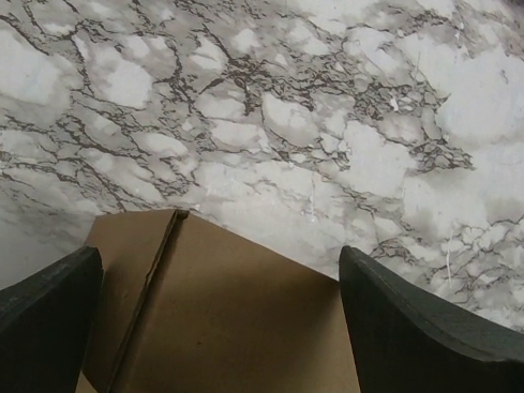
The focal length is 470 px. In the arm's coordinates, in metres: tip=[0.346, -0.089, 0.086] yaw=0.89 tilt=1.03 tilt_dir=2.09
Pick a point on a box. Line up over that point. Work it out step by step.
Box: at (219, 343)
Where the gripper would land: (218, 256)
Gap right in the image: about -0.007 m
Gap up in the image: about -0.025 m
Image right, in the arm's axes = (cos(yaw), sin(yaw)) = (cos(0.89), sin(0.89)) = (0.629, 0.777)
Image up, in the arm's axes = (-sin(yaw), cos(yaw)) = (-0.777, 0.629)
Move = gap right * image right + gap up * image up = -0.007 * (0.629, 0.777) + (-0.025) * (-0.777, 0.629) = (0.015, -0.021) m
New position = tip + move = (0.346, -0.089) + (0.015, -0.021) = (0.361, -0.110) m
Length of the move = sqrt(0.015^2 + (-0.021)^2) = 0.026 m
Already lined up (within 0.02 m)? 0.026 >= 0.02, so no
